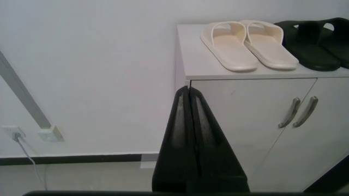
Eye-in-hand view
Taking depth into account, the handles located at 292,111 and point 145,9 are 40.8 cm apart.
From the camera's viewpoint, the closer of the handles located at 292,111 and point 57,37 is the handles located at 292,111.
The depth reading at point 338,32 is 36.1 cm.
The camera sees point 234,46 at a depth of 33.3 cm.
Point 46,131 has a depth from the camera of 66.6 cm.
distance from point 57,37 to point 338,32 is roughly 66.1 cm
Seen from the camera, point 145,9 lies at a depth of 44.3 cm.
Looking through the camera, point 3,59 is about 48.9 cm away.
